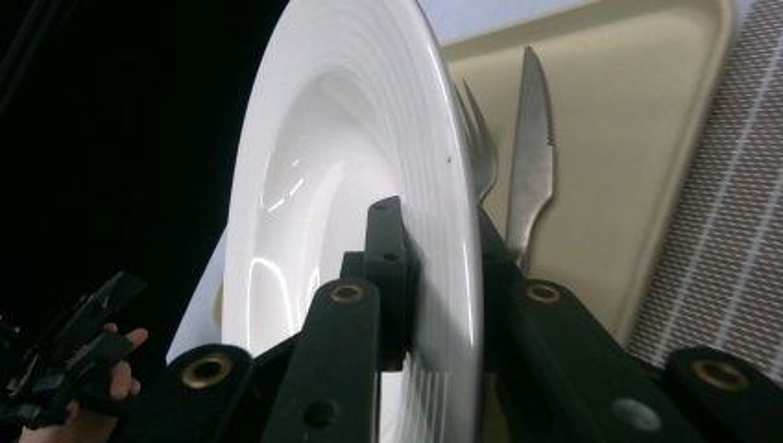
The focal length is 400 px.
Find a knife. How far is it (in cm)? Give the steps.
Position in the image: (530, 189)
Edge pixels: (514, 158), (553, 162)
Span in the image = sqrt((553 - 514)**2 + (162 - 158)**2) = 39 px
Physical span ~ 1.9 cm
Distance = focal length * physical span / span in the image = 400 * 1.9 / 39 = 19.5 cm
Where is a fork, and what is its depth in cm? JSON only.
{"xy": [477, 131], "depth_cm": 21.9}
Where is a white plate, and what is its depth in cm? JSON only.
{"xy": [351, 133], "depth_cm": 17.5}
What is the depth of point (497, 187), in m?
0.199
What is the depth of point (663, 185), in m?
0.141
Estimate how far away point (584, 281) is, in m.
0.150
